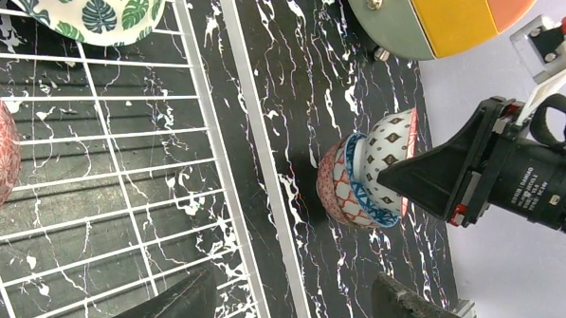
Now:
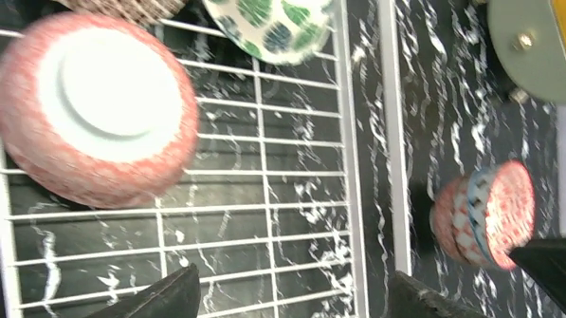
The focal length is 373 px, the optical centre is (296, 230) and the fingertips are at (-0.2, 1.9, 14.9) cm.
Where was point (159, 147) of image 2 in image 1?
out of view
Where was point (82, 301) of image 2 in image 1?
out of view
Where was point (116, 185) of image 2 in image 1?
out of view
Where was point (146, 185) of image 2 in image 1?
out of view
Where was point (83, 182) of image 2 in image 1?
out of view
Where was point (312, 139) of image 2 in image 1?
[174, 126]
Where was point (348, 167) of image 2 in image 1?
[216, 151]
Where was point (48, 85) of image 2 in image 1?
out of view
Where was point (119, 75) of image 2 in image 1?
out of view
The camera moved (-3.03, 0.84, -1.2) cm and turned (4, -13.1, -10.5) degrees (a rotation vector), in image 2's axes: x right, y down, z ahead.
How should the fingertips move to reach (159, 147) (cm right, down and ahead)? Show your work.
Match in image 1: out of view, so can't triangulate
Estimated depth ≈ 21.1 cm
Right of the camera = (x - centre x) · depth / focal length = (159 - 296) · 21.1 / 373 = -7.7 cm
Down from the camera = (y - centre y) · depth / focal length = (147 - 230) · 21.1 / 373 = -4.7 cm
From the fingertips = (right, down, depth) - fingertips = (-7.7, -4.7, 21.1) - (-0.2, 1.9, 14.9) = (-7.5, -6.6, 6.2) cm
Between the fingers? no
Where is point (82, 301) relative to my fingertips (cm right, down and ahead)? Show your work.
Match in image 1: out of view, so can't triangulate
Estimated depth ≈ 26.8 cm
Right of the camera ≈ -15.5 cm
Down from the camera ≈ 5.2 cm
From the fingertips = (right, down, depth) - fingertips = (-15.5, 5.2, 26.8) - (-0.2, 1.9, 14.9) = (-15.3, 3.3, 11.9) cm
Between the fingers? no
